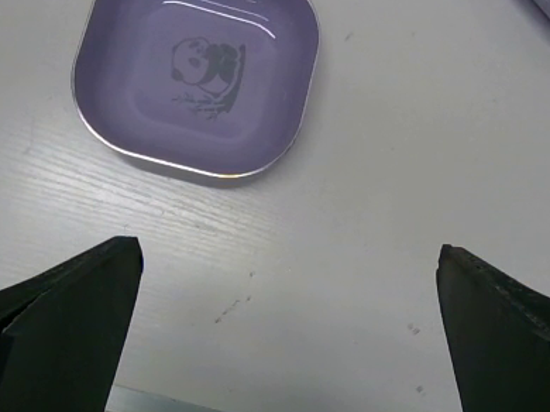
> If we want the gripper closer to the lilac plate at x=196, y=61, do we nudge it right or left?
left
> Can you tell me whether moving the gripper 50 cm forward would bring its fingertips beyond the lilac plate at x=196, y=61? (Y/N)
Y
